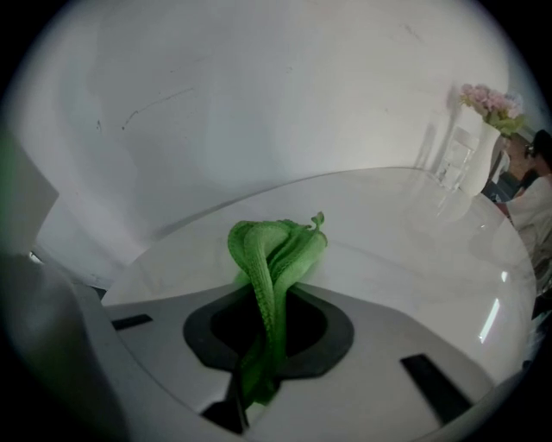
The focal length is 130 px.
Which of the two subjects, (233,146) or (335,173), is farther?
(335,173)

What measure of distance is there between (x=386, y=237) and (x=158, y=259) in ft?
1.04

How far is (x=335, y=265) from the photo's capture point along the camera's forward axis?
0.12 meters

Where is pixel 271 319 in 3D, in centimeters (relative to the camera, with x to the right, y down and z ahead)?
(-0.2, 7.2, 7.8)

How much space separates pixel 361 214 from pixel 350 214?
0.02m

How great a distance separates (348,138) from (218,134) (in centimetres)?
21.7

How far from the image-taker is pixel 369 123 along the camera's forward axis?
0.568 ft

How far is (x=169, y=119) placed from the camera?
0.430ft

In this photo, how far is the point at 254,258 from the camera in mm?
87

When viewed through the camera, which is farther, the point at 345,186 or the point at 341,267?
the point at 345,186

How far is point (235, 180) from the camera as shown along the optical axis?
224 millimetres

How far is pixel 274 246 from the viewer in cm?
9.9

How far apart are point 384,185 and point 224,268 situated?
0.29 metres

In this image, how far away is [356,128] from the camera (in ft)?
0.59

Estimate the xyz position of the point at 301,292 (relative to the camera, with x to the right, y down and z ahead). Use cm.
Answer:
(1.9, 5.2, 8.2)

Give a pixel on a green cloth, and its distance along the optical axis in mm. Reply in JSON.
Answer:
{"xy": [274, 259], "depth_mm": 96}

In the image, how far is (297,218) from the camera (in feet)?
0.56

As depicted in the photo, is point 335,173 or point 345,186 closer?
point 345,186
